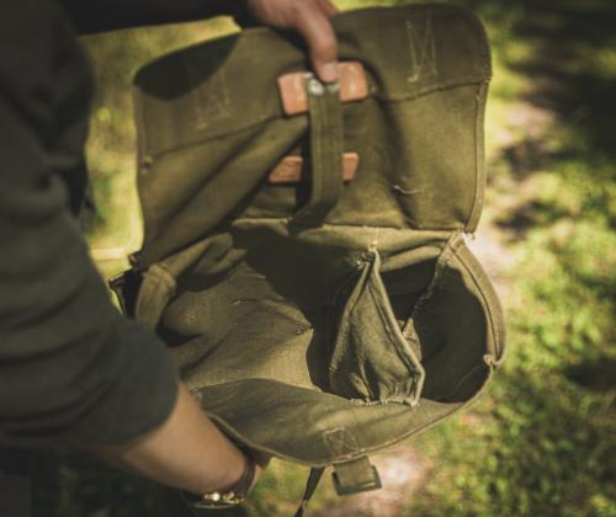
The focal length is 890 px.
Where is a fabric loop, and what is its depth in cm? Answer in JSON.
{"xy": [323, 152], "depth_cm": 76.6}
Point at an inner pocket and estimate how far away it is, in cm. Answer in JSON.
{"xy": [373, 346], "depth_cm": 90.6}
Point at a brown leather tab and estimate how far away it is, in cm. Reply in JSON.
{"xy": [296, 165], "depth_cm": 79.4}
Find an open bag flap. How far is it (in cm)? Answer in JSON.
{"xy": [253, 131], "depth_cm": 74.9}
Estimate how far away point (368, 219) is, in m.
0.86
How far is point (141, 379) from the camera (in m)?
0.63
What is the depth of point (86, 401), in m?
0.61
